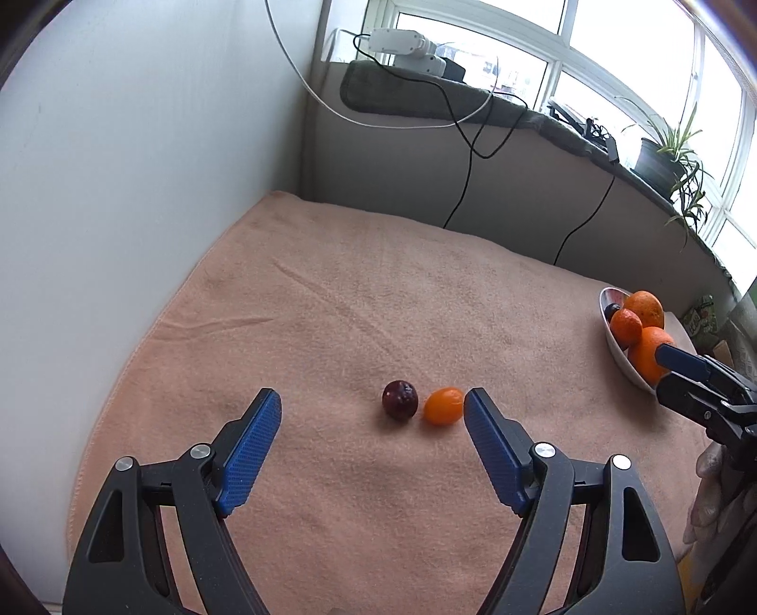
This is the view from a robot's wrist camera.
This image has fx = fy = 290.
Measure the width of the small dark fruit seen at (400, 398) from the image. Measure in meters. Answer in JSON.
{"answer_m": 0.022}
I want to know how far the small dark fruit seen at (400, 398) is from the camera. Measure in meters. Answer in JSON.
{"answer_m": 0.166}
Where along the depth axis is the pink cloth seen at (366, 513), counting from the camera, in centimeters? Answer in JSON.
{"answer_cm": 12.9}
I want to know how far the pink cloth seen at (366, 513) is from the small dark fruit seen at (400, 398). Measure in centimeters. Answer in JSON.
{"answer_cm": 7.1}
